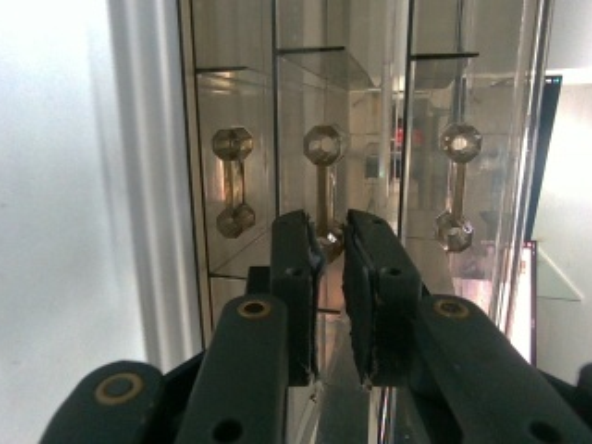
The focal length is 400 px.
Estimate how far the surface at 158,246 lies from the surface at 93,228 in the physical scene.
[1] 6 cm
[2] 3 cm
[2]

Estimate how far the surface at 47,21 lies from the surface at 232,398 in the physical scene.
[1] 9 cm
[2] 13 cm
[1]

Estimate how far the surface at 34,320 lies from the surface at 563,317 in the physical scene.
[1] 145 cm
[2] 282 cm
[2]

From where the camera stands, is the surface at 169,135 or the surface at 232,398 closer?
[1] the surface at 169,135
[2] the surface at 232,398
[2]

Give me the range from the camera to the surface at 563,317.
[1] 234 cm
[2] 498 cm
[1]

